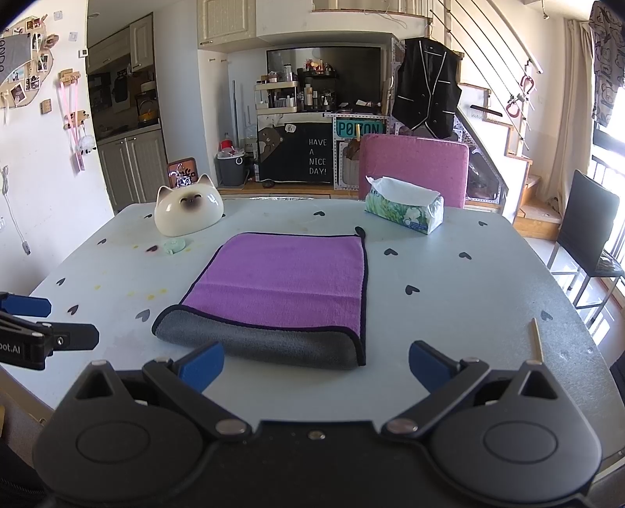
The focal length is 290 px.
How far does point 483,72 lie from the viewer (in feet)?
4.766

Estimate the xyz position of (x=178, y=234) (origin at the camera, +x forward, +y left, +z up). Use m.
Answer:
(0.629, 0.333, 0.088)

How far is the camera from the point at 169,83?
1752 mm

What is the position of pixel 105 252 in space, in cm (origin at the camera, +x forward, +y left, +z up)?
(58.8, 53.8, 4.7)

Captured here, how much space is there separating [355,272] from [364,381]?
8.46 inches

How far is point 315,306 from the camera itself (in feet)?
1.415

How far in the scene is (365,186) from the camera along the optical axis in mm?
1849

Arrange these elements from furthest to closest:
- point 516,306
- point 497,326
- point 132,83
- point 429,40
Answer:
point 132,83 → point 429,40 → point 516,306 → point 497,326

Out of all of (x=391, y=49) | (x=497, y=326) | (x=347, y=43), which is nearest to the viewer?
(x=497, y=326)

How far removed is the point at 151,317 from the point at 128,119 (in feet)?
10.030

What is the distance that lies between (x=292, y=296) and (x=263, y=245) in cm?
16.8

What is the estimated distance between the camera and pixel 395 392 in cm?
31.1

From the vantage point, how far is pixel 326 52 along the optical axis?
6.259 ft

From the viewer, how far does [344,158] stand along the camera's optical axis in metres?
2.005

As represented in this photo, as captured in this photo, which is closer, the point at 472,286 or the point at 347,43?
the point at 472,286

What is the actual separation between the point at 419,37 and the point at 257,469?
2.196 metres

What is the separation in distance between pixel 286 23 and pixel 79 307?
2.052 meters

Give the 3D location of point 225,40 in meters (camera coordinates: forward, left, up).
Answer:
(1.530, 0.675, 1.667)

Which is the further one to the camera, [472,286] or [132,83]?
[132,83]

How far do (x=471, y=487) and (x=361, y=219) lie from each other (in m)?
0.660

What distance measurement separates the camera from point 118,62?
1752 mm

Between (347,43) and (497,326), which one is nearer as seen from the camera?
(497,326)

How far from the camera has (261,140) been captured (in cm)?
211.8
